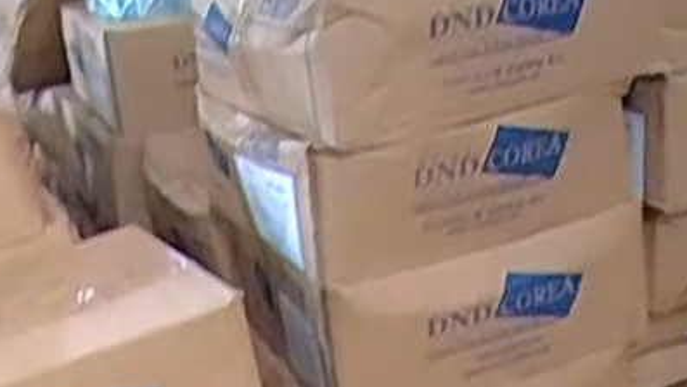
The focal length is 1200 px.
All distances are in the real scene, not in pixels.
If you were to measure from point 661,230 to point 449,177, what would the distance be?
10.63 inches

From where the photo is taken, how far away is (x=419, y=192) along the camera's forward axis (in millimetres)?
992

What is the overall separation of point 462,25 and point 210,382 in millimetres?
351

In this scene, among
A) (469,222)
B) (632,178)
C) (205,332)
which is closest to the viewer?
(205,332)

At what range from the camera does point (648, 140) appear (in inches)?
45.63

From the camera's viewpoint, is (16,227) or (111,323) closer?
(111,323)

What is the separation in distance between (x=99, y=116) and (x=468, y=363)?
79.5cm

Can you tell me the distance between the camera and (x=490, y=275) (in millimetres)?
1018

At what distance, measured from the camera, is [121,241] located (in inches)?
45.91

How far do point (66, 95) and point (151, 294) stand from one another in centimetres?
88.3

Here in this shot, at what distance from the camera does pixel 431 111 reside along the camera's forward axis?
98.5cm

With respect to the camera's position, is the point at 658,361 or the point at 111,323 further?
the point at 658,361

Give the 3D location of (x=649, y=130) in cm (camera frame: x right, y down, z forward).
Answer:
(29.6, -6.1, 115.0)

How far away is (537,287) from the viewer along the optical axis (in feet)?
3.43

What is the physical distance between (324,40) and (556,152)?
235 millimetres

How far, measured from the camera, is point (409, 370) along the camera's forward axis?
102.2cm

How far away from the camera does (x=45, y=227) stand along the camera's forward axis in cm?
118.9

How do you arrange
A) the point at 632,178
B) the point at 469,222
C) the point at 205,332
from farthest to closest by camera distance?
the point at 632,178 → the point at 469,222 → the point at 205,332

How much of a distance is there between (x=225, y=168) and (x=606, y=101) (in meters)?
0.36

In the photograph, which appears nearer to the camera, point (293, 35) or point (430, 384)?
point (293, 35)

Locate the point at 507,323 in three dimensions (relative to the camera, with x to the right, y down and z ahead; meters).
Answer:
(0.144, 0.114, 1.046)

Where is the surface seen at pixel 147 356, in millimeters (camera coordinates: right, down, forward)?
(-146, 122, 903)

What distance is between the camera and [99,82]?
1649mm
